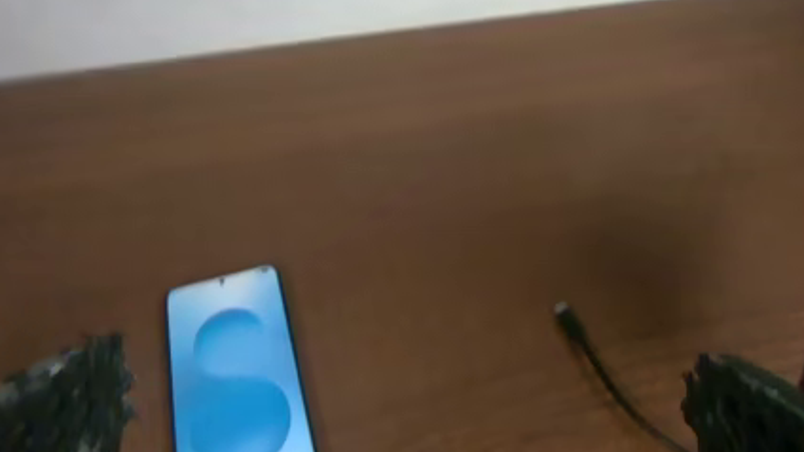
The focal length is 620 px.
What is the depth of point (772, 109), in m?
0.570
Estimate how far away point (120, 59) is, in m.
0.587
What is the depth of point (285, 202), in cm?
47.6
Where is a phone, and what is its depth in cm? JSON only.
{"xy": [243, 439], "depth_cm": 34.3}
